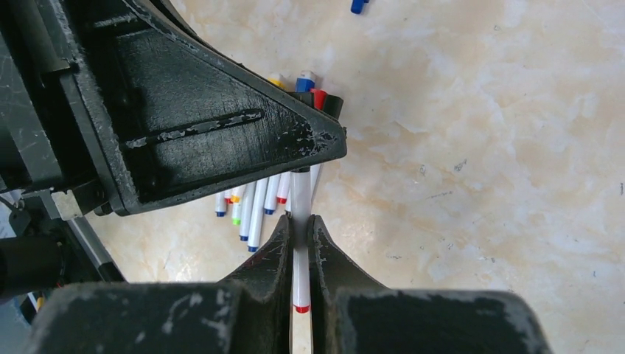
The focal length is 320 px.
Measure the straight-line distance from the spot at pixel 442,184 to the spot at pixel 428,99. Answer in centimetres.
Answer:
roughly 6.2 centimeters
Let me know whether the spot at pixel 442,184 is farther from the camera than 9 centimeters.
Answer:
yep
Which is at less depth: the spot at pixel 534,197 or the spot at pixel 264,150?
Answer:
The spot at pixel 264,150 is closer.
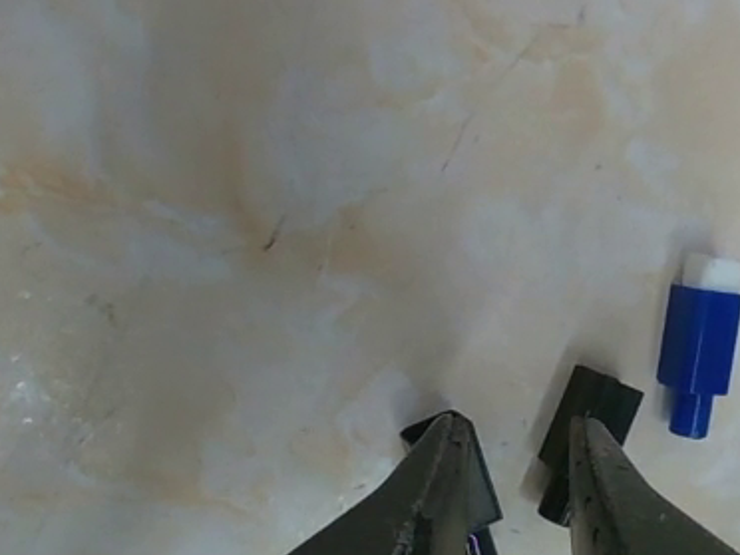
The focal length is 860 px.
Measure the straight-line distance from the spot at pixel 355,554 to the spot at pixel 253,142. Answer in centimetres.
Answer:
roughly 9.5 centimeters
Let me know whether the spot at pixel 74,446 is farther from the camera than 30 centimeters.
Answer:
nope
